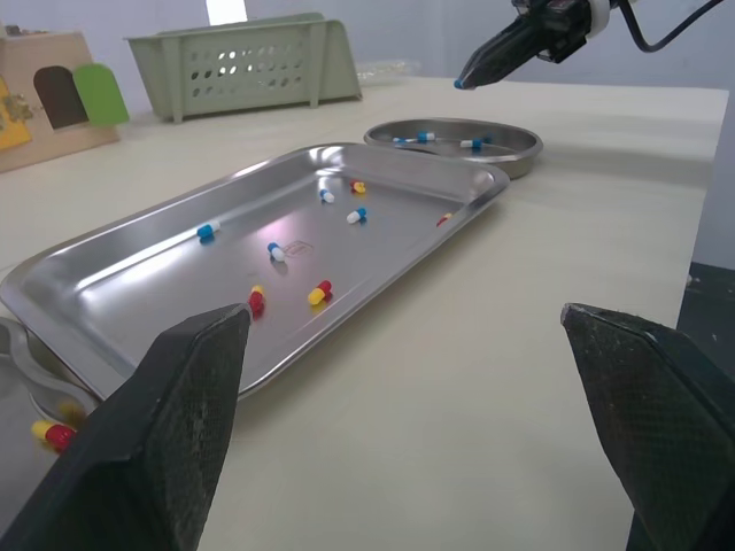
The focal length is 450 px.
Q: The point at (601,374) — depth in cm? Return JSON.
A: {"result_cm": 8.9}
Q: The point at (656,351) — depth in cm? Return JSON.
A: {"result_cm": 7.2}
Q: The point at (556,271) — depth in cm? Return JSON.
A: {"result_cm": 26.4}
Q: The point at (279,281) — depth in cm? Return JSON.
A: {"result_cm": 27.6}
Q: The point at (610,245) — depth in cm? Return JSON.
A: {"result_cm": 28.4}
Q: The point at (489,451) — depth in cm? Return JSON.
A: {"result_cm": 16.6}
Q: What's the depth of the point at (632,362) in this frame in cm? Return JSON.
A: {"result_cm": 7.8}
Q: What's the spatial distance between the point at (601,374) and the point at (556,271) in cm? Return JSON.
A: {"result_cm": 18.7}
